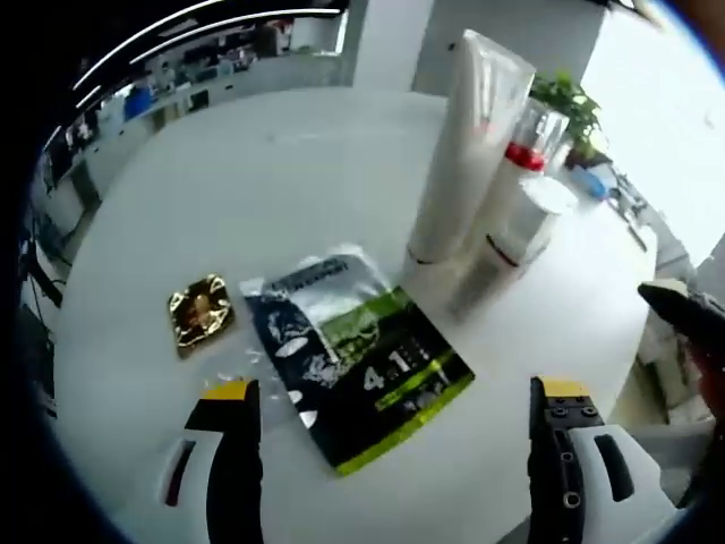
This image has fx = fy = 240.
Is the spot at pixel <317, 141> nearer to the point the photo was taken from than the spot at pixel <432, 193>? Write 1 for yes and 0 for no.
0

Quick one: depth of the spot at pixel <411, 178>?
31.2cm

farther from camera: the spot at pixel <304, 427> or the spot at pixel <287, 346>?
the spot at pixel <287, 346>

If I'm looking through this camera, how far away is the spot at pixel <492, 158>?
11.8cm

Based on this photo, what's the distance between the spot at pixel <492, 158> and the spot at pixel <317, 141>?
33.6cm

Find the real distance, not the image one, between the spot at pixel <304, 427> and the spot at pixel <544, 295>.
26.1cm

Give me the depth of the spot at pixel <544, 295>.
22.6cm

